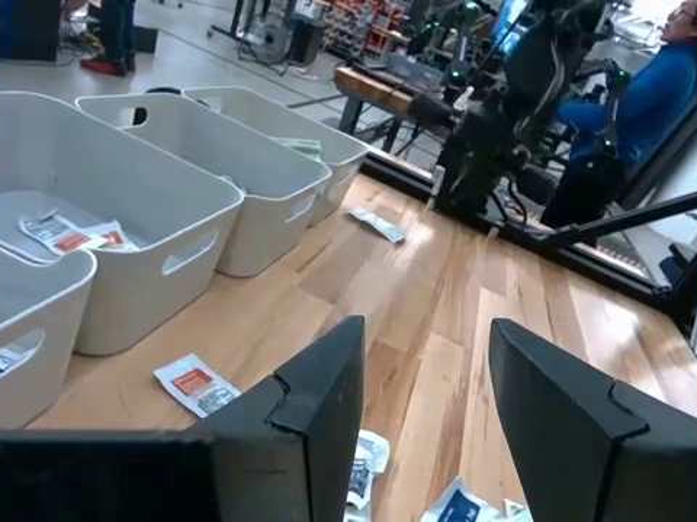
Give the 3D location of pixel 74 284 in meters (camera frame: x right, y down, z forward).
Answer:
(-0.126, 0.011, 0.227)

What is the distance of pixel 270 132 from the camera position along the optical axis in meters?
0.63

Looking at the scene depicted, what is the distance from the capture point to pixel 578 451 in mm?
64

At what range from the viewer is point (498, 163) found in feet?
1.72

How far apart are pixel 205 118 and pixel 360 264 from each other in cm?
22.5

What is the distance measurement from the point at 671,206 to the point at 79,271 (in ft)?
2.46

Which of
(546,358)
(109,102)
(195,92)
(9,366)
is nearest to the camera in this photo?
(546,358)

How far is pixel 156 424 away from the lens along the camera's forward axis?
0.26m

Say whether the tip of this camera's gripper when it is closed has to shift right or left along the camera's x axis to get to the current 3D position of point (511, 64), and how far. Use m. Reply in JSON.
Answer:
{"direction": "right", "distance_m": 0.149}

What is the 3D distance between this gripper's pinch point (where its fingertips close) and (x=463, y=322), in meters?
0.38

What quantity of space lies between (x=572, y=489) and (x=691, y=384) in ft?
1.97

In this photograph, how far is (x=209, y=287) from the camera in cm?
38.2

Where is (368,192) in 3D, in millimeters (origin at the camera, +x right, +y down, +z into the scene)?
(31, -104, 714)

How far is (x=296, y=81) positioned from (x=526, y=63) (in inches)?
147.94

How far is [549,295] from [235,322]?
437 mm

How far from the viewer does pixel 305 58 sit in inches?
157.09

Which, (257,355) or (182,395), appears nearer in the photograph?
(182,395)

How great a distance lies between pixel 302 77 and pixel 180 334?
4.07 m

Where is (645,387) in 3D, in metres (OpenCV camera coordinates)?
(0.321, 0.137, 0.478)

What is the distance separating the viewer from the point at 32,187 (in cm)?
40.7

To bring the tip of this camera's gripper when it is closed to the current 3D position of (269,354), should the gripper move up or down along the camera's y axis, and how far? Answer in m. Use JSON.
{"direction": "down", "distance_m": 0.046}

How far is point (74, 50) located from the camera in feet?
11.14

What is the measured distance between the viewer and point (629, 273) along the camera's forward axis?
2.434 feet

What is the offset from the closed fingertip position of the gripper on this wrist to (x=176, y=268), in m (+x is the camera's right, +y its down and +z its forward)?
(-0.127, -0.015, 0.198)

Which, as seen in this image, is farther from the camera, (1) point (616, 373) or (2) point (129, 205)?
(1) point (616, 373)

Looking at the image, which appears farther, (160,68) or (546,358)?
(160,68)

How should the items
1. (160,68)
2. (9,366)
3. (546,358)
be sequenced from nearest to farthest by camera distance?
(546,358), (9,366), (160,68)
